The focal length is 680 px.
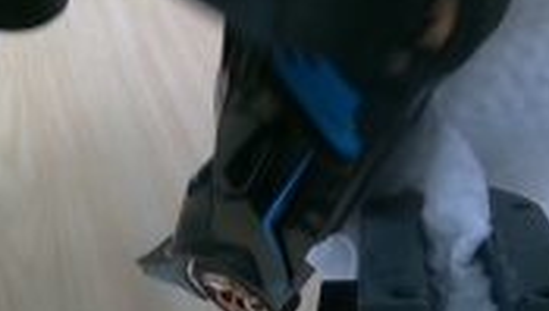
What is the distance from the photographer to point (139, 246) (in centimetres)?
25.7

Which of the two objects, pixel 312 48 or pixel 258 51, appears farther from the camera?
pixel 258 51

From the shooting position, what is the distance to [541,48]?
0.308ft

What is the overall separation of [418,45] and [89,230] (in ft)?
0.77

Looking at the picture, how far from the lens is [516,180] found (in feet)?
0.34

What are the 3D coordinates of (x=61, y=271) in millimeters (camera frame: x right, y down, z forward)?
(-78, 44, 267)

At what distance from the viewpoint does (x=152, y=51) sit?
34.6 centimetres

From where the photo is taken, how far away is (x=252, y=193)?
100mm

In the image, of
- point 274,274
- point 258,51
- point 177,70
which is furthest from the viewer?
point 177,70

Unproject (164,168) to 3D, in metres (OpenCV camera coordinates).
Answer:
(-0.042, 0.005, 0.282)

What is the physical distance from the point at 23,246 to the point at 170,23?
0.435ft

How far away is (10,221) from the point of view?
0.30m

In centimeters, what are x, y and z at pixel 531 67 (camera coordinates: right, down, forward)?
(3.7, -1.3, 9.4)

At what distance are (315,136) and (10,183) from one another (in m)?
0.26

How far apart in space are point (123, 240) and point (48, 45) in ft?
0.56

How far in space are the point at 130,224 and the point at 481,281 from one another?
0.662 feet

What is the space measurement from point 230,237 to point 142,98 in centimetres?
20.6

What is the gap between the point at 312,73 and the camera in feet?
0.27

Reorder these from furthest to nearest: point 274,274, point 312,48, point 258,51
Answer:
point 274,274, point 258,51, point 312,48

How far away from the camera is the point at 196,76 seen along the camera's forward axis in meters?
0.32

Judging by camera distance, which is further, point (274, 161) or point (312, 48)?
point (274, 161)

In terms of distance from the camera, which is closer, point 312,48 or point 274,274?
point 312,48

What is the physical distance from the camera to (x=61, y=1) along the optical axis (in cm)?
17.2
